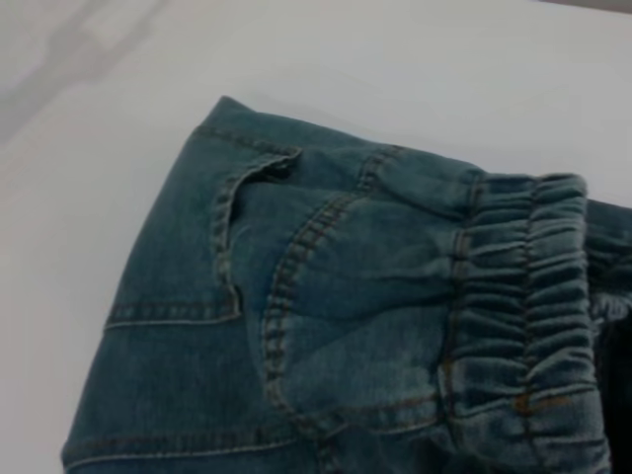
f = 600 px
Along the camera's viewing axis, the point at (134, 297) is 27.8 cm out.
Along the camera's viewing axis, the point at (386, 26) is 36.4 cm out.
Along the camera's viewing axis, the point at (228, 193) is 28.3 cm out.
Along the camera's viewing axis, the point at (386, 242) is 24.4 cm out.
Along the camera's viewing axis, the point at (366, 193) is 26.9 cm out.
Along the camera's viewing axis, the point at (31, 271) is 35.9 cm out.
